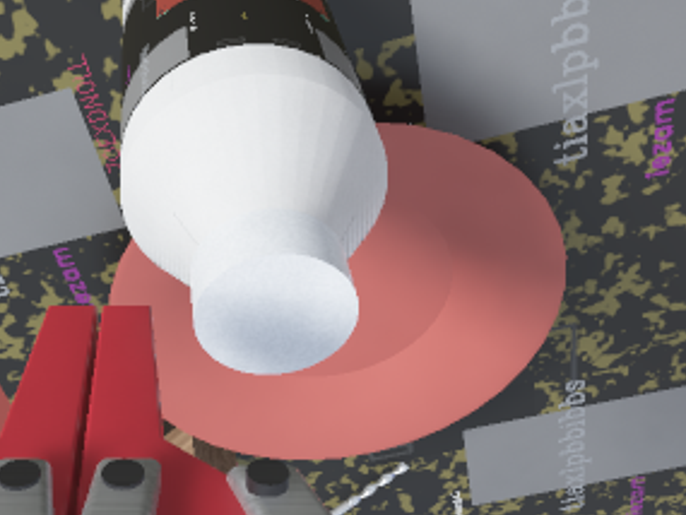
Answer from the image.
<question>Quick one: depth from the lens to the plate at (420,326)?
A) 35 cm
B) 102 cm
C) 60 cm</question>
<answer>A</answer>
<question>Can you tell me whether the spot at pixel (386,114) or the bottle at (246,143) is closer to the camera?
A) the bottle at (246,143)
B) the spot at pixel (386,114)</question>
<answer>A</answer>
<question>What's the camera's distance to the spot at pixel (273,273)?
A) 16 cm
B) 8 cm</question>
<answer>A</answer>
